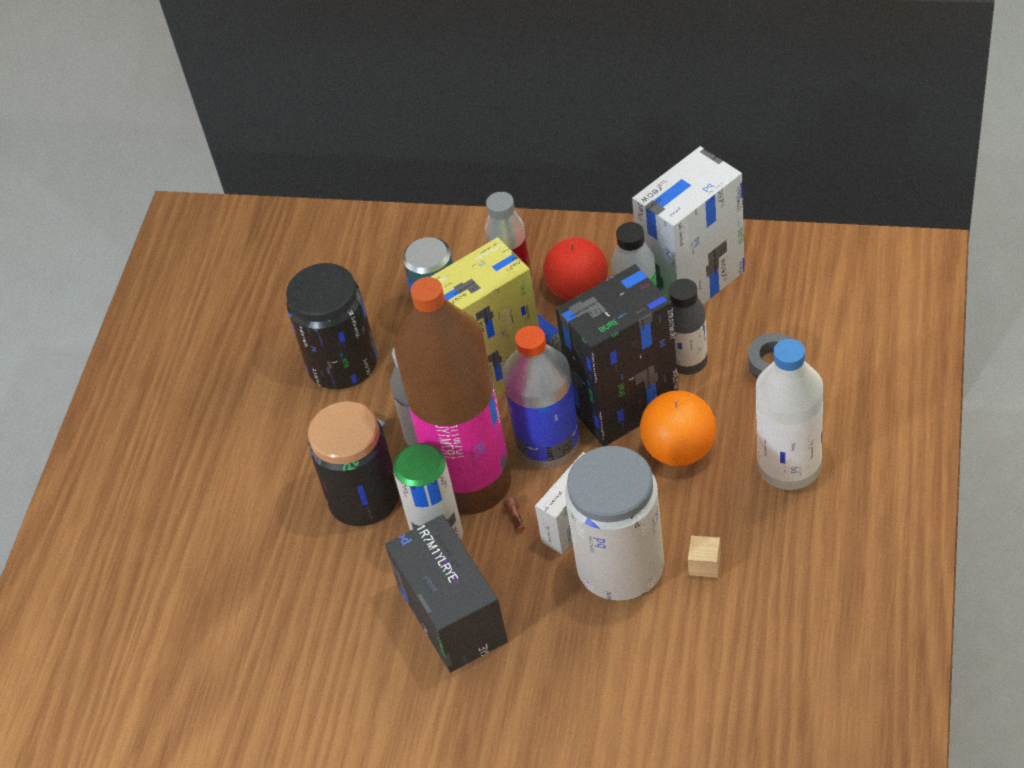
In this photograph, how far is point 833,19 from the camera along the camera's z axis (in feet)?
7.102

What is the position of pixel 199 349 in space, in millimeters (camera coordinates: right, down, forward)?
(-361, -40, 2157)

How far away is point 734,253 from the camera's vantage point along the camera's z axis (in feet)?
6.871

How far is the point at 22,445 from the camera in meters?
2.893

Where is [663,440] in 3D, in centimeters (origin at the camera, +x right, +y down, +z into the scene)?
(15.6, 5.8, 192.7)

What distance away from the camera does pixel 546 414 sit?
191.8cm

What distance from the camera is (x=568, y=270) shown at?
2.085 meters

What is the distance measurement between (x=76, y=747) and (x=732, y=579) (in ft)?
2.213

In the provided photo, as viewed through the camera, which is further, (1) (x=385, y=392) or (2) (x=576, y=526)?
(1) (x=385, y=392)

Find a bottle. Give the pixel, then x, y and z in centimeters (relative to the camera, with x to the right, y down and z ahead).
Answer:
(688, 327), at (18.8, -6.0, 198.7)

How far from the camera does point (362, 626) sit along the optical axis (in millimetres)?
1897

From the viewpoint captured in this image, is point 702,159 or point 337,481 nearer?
point 337,481

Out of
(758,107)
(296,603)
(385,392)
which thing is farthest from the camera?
(758,107)

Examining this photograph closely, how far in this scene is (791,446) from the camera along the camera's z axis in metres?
1.880

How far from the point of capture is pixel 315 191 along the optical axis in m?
2.560

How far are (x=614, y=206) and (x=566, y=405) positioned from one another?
0.613m

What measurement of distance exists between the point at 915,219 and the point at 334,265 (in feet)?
2.641

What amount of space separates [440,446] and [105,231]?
57.65 inches
